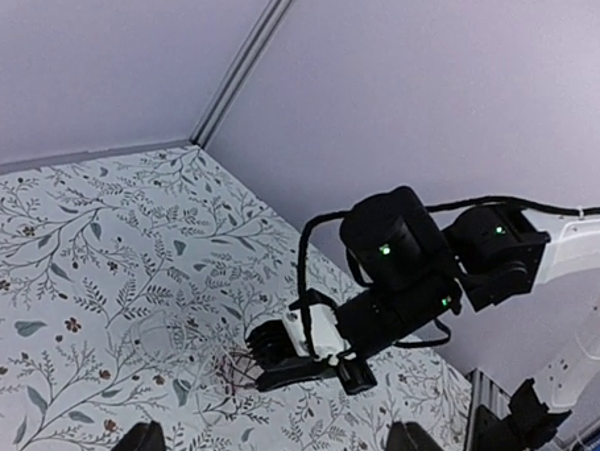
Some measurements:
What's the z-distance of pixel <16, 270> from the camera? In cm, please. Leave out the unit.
39.2
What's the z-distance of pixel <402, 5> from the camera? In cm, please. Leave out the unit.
71.5
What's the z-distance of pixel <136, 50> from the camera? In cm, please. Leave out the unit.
58.6
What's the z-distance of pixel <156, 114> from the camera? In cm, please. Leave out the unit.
74.5
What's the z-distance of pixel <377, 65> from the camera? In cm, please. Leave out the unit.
75.9
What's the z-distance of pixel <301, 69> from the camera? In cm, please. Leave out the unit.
81.4
